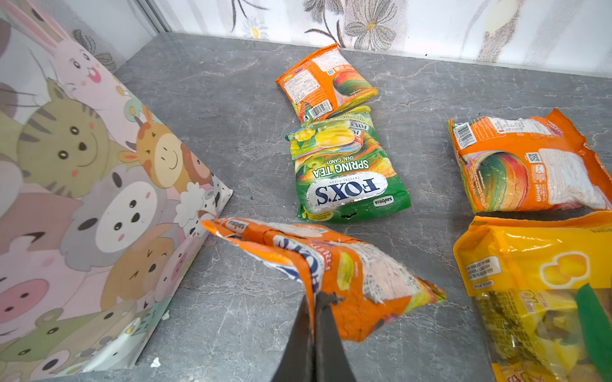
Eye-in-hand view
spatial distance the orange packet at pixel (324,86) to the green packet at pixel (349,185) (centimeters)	17
